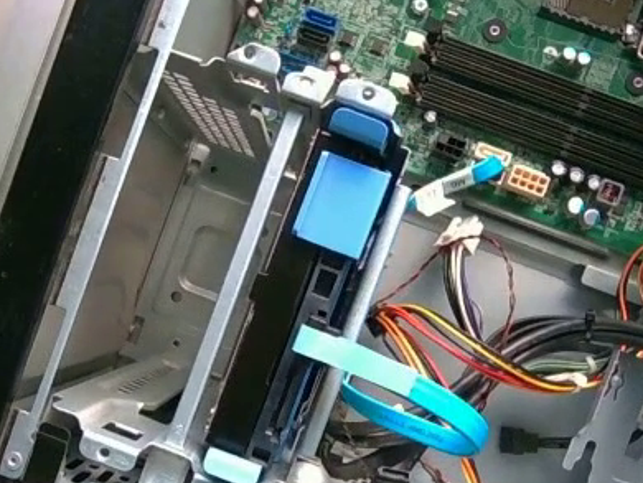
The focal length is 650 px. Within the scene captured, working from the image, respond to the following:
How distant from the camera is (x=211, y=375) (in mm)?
193

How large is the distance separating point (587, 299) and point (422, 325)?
118 mm

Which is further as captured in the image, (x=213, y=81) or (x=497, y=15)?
(x=497, y=15)

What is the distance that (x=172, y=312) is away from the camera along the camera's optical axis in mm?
342

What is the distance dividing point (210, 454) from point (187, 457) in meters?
0.010

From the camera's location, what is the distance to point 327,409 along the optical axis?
0.645ft

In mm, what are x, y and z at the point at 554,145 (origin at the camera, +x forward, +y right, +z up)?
(330, 114, 46)

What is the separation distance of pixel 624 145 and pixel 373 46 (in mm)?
132

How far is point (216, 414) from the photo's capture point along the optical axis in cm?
19.0

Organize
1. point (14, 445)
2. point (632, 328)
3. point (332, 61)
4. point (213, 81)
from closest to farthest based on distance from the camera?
point (14, 445) → point (213, 81) → point (632, 328) → point (332, 61)

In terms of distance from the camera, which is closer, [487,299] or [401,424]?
[401,424]

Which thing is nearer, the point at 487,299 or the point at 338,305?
the point at 338,305

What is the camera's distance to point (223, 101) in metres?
0.238

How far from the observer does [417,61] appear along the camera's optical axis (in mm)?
317

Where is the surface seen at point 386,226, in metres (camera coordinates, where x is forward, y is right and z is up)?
(0.200, 0.020, 0.004)

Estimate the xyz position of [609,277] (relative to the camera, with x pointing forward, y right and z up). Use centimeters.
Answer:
(33.4, 14.5, -1.9)

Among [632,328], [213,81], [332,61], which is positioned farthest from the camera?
[332,61]

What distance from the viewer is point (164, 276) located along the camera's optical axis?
1.125 feet

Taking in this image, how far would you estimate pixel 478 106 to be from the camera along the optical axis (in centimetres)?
33.1

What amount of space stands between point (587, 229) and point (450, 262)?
2.85 inches

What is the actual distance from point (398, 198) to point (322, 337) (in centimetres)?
5.0

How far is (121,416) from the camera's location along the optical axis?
0.210m

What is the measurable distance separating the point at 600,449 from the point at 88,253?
0.761 ft
